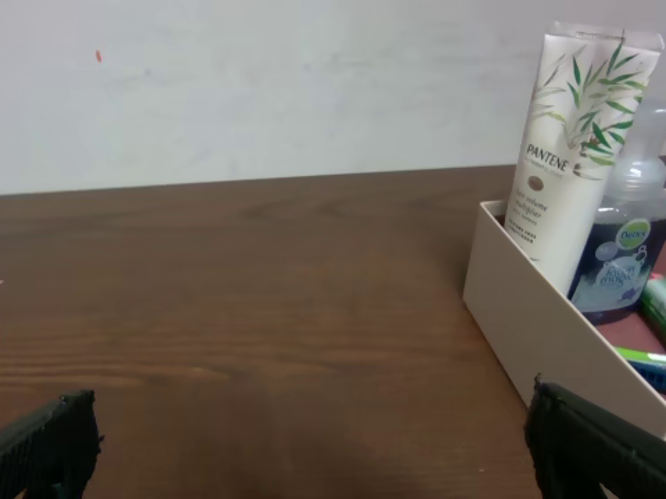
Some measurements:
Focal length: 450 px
Q1. Is the Pantene tube still farther away than 10 cm along the line the tool tip is pointing?
A1. yes

Q2. Q: in the end effector's frame, how should the end effector translate to align with the Pantene tube, in centimetres? A rough figure will do.
A2. Jog 15 cm right and 2 cm up.

